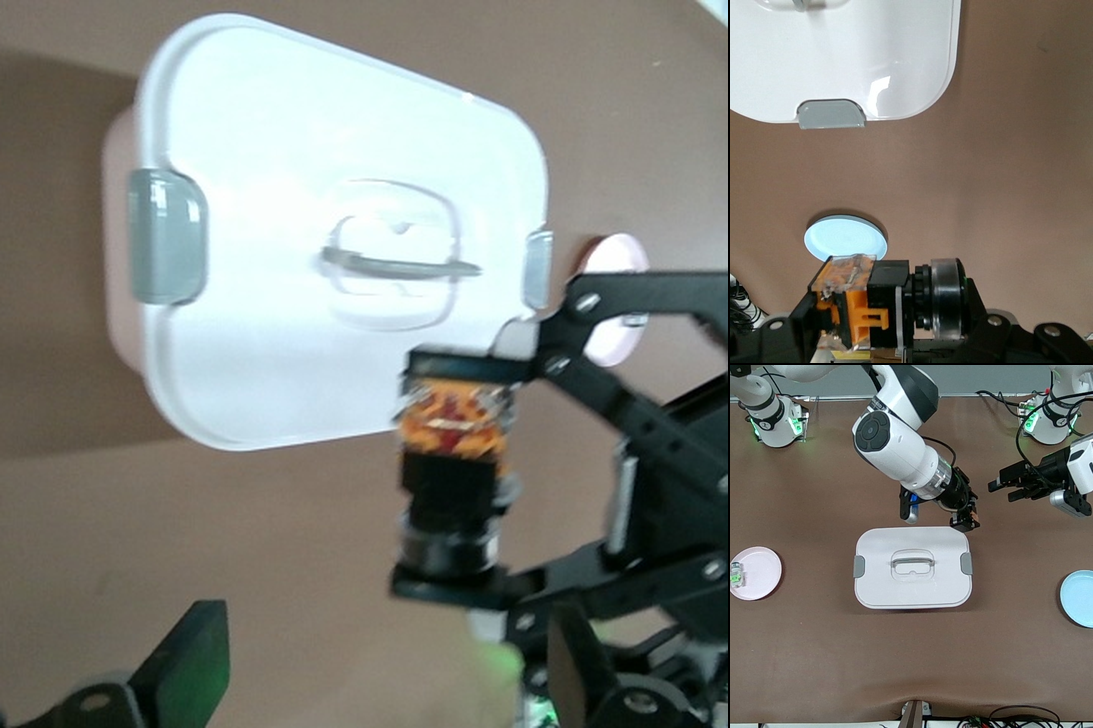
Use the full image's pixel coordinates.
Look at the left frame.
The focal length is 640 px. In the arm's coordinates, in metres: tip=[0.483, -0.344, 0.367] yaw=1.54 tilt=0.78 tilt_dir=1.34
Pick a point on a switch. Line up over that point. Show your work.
Switch: pixel (456, 422)
Spot straight below the gripper: (24, 413)
Gap right in the image ≈ 0.026 m
Gap up in the image ≈ 0.054 m
Image right, in the arm's axes = (cos(yaw), sin(yaw)) = (cos(1.54), sin(1.54)) = (0.031, 1.000)
Image up, in the arm's axes = (-sin(yaw), cos(yaw)) = (-1.000, 0.031)
Move = gap right × image right + gap up × image up = 0.026 × (0.031, 1.000) + 0.054 × (-1.000, 0.031) = (-0.053, 0.028) m
Target = tip + move = (0.483, -0.344) + (-0.053, 0.028) = (0.430, -0.316) m
Length of the move = √((-0.053)² + 0.028²) = 0.060 m
Lined up before the move (within 0.02 m)? 0.060 ≥ 0.02, so no
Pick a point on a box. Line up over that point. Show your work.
Box: pixel (260, 199)
Spot straight below the gripper: (24, 413)
Gap right in the image ≈ 0.098 m
Gap up in the image ≈ 0.129 m
Image right, in the arm's axes = (cos(yaw), sin(yaw)) = (cos(1.54), sin(1.54)) = (0.031, 1.000)
Image up, in the arm's axes = (-sin(yaw), cos(yaw)) = (-1.000, 0.031)
Move = gap right × image right + gap up × image up = 0.098 × (0.031, 1.000) + 0.129 × (-1.000, 0.031) = (-0.126, 0.102) m
Target = tip + move = (0.483, -0.344) + (-0.126, 0.102) = (0.357, -0.242) m
Length of the move = √((-0.126)² + 0.102²) = 0.162 m
Lined up before the move (within 0.02 m)? 0.162 ≥ 0.02, so no
